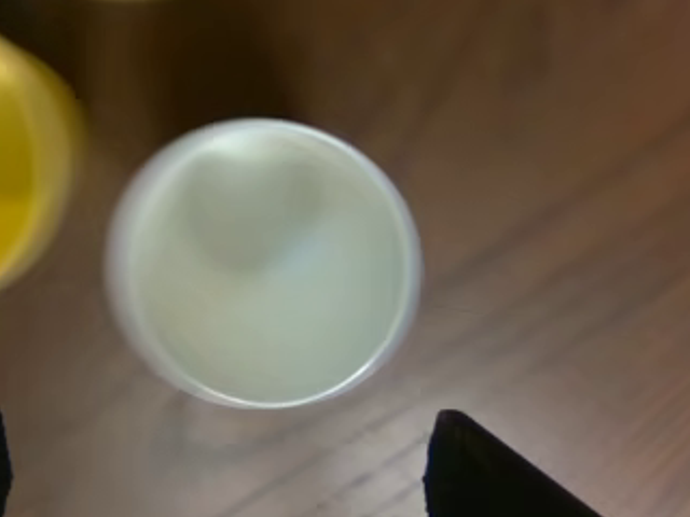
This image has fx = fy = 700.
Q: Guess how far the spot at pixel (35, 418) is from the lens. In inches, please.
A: Looks like 10.3 in.
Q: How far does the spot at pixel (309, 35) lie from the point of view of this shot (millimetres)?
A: Roughly 242 mm.
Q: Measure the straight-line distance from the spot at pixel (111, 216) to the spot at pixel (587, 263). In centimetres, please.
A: Roughly 17.8 cm.
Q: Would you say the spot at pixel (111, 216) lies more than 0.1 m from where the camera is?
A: Yes.
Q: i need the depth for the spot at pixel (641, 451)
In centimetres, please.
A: 30.9 cm.
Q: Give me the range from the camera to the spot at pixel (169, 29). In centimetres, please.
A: The depth is 23.3 cm.
